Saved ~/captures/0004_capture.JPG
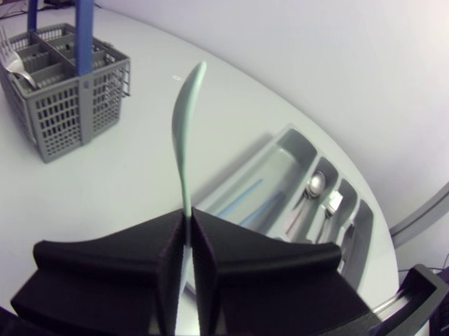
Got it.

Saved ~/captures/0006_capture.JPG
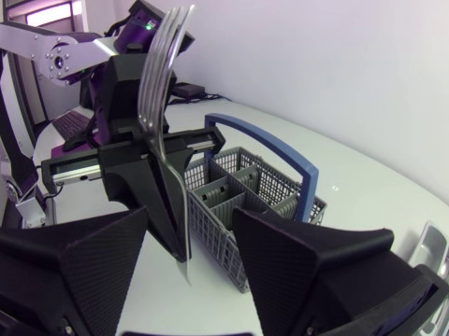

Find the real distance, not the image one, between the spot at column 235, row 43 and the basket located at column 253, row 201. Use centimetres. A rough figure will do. 86 cm.
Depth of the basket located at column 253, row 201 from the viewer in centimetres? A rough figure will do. 32 cm.
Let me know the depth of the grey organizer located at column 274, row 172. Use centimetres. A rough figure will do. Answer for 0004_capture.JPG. 39 cm.
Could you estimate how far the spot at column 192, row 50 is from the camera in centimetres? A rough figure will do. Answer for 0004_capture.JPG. 61 cm.
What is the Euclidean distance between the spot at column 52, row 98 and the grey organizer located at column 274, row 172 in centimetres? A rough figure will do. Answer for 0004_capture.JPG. 37 cm.
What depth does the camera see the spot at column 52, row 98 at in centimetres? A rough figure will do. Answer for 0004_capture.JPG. 16 cm.
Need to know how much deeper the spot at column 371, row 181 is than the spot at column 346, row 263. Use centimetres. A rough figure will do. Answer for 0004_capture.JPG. 35 cm.
